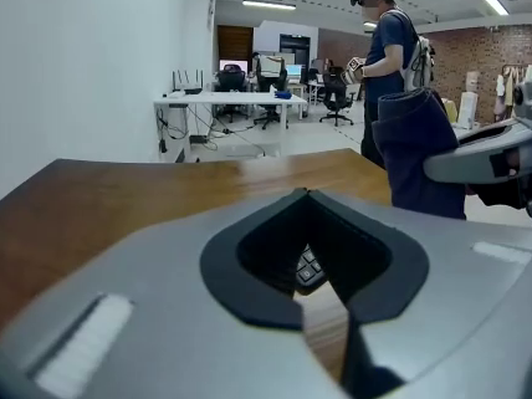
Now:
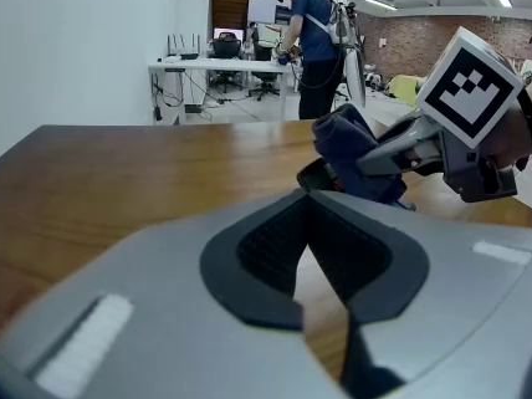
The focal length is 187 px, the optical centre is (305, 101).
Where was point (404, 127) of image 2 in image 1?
moved
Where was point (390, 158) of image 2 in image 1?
moved
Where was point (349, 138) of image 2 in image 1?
moved
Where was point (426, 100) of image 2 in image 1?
moved
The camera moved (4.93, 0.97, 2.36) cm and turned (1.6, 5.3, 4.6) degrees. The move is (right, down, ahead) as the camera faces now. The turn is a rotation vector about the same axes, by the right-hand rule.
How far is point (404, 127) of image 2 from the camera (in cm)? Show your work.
Match in image 1: it moved, so can't triangulate
Depth ≈ 22.0 cm
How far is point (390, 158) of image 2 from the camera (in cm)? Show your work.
Match in image 1: it moved, so can't triangulate
Depth ≈ 18.0 cm
